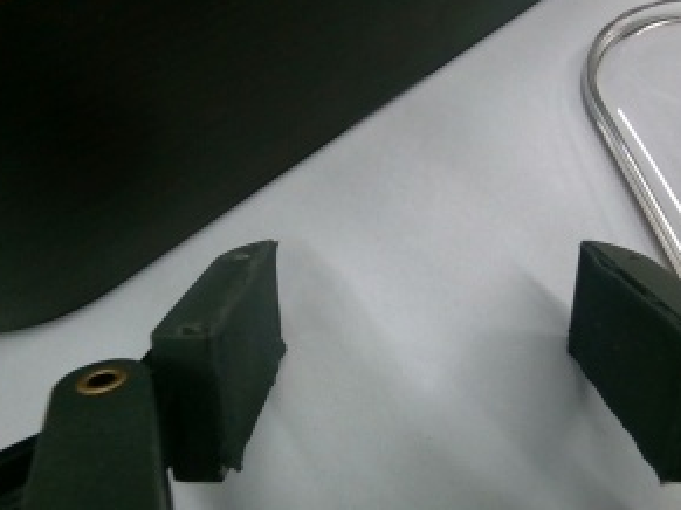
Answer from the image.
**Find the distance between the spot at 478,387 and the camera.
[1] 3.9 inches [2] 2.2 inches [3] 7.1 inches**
1

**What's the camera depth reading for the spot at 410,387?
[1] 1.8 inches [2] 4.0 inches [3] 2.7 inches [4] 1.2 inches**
2

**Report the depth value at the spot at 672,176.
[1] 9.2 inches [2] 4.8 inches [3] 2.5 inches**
2

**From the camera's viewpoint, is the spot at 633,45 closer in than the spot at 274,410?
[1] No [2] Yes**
1

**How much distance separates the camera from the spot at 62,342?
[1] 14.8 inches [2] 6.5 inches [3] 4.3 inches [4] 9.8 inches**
3

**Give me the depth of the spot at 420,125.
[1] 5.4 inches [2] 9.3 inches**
1

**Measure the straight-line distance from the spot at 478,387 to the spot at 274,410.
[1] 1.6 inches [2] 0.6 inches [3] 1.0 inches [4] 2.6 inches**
1

